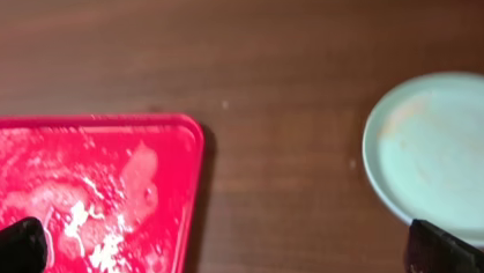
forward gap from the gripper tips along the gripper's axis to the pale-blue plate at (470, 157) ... 26.4 centimeters
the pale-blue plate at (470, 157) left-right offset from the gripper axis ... Right: 25.9 centimeters
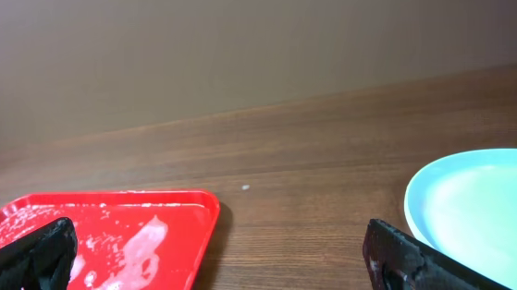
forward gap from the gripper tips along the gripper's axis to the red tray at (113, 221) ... 24.5 centimeters
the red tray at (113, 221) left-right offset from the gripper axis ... Left: 14.9 centimeters
